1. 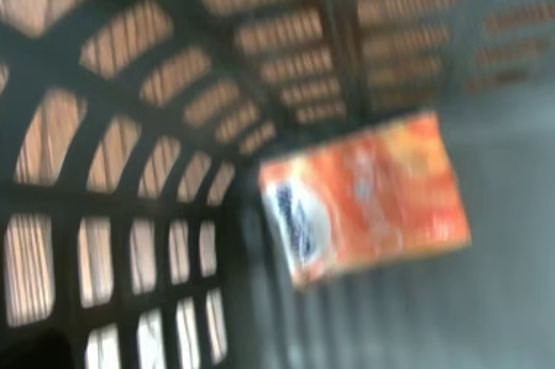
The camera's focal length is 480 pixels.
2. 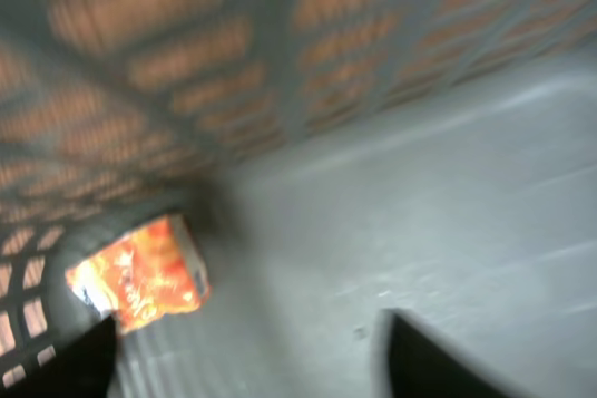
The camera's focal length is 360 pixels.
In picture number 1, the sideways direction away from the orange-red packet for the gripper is left.
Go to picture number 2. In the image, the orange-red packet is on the left.
